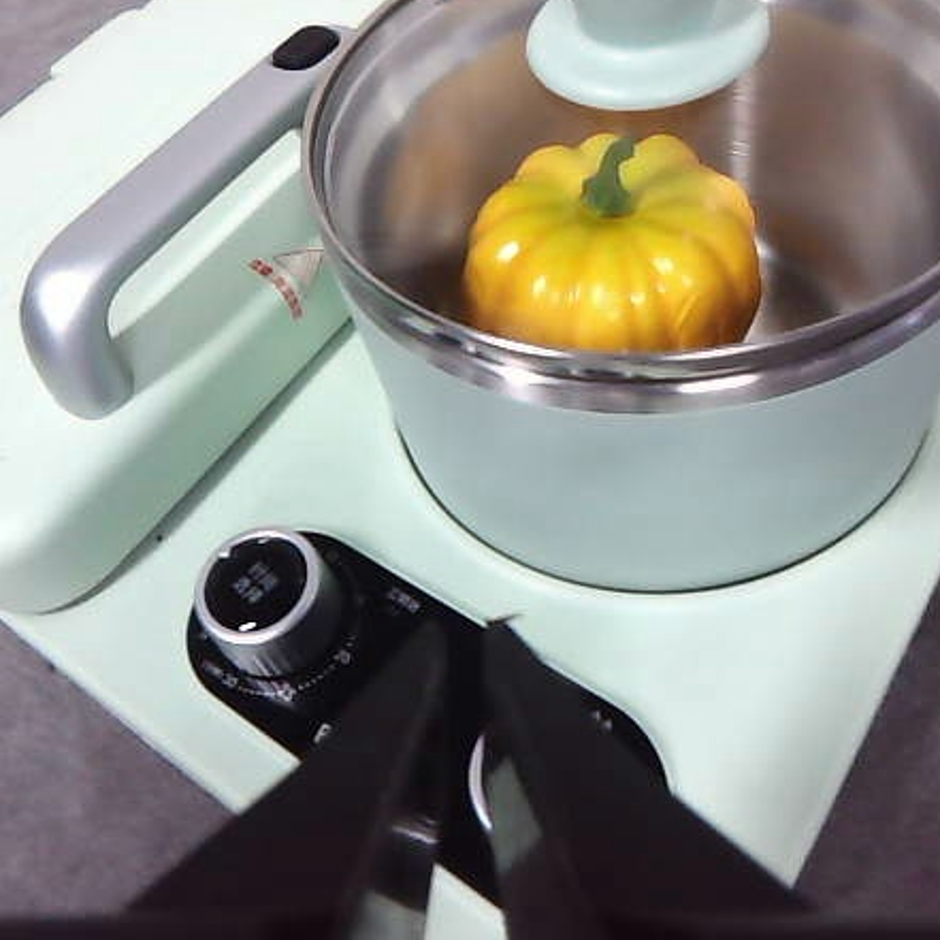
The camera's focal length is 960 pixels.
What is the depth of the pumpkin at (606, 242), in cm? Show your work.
Actual size ~ 7.5 cm
Opposite edges: (467, 242), (755, 242)
Size in the image = 755 - 467 = 288 px
Depth = focal length * actual size / size in the image = 960 * 7.5 / 288 = 25.0 cm
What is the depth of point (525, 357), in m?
0.180
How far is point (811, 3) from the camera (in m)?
0.233
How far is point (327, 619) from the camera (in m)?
0.240
